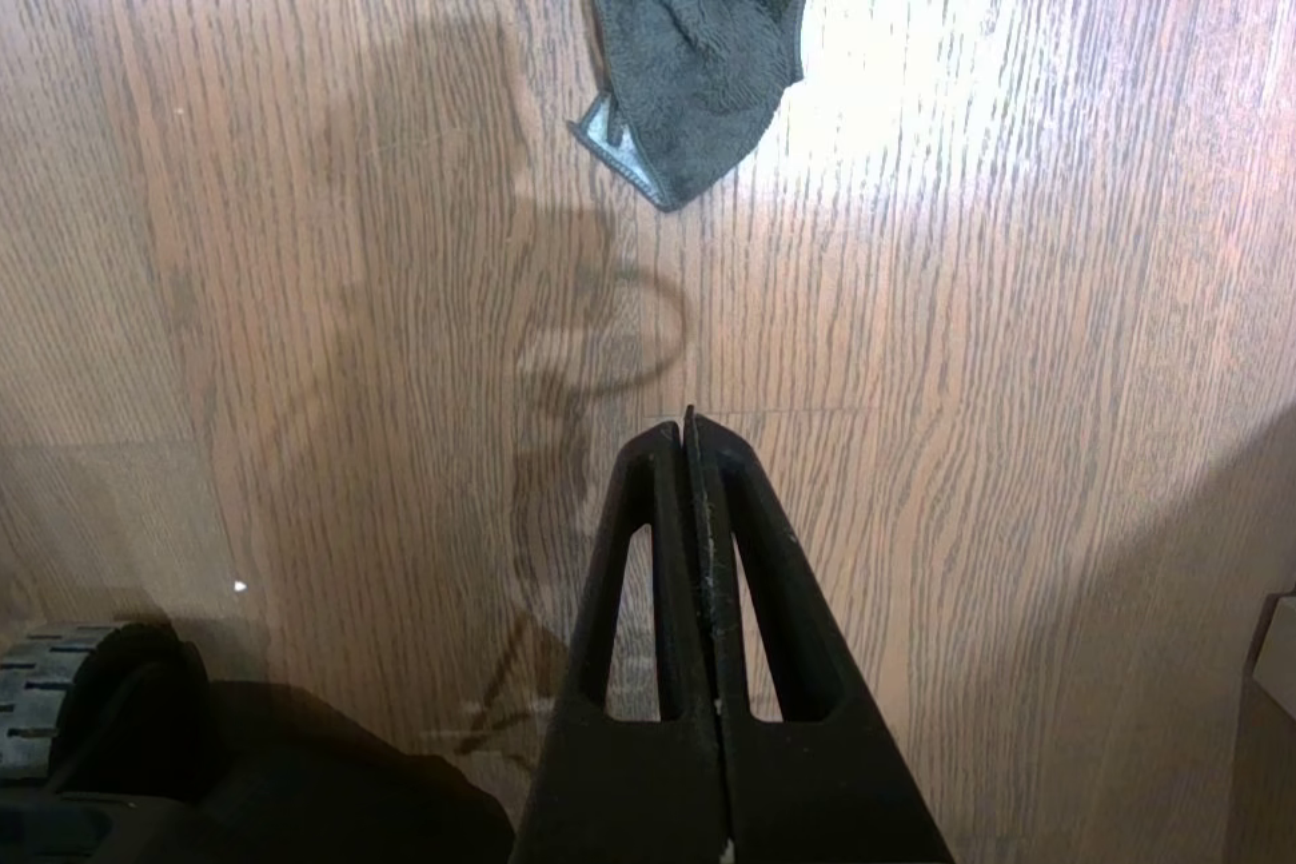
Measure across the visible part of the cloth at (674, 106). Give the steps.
Physical size ≈ 8.7 cm
Endpoints: (590, 106), (778, 106)
Size in pixels = 778 - 590 = 188 px
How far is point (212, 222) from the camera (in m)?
0.436
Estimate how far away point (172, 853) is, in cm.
34.7
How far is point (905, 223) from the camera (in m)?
0.425
